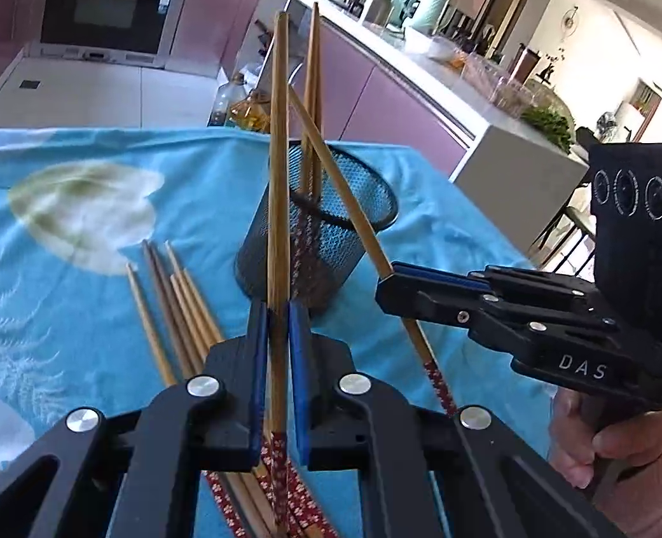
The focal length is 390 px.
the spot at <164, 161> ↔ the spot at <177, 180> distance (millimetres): 28
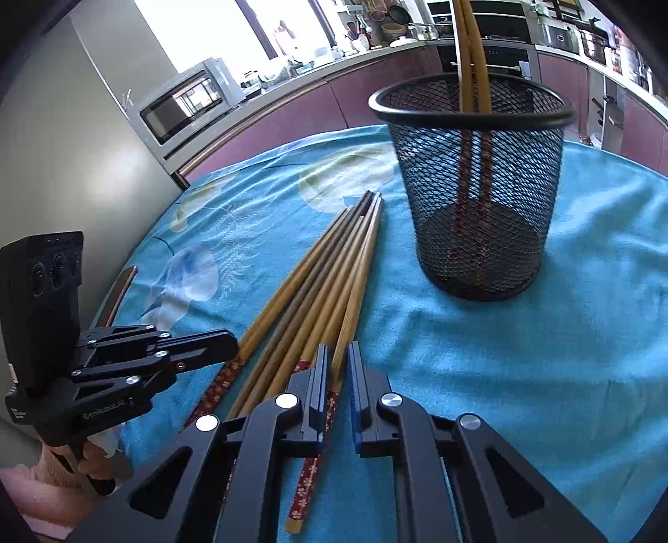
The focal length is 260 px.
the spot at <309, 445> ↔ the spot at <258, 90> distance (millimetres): 1336
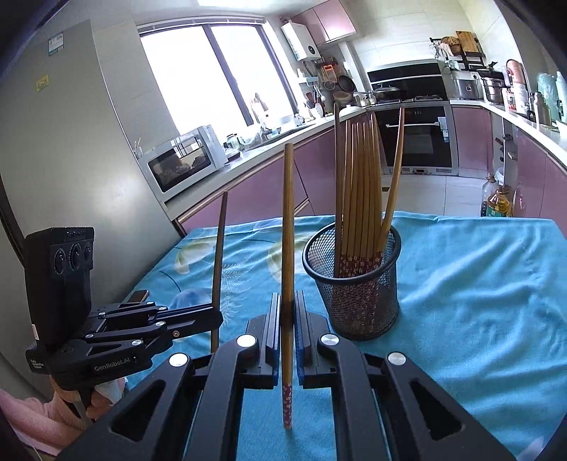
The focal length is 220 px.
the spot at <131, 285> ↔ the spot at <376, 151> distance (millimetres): 698
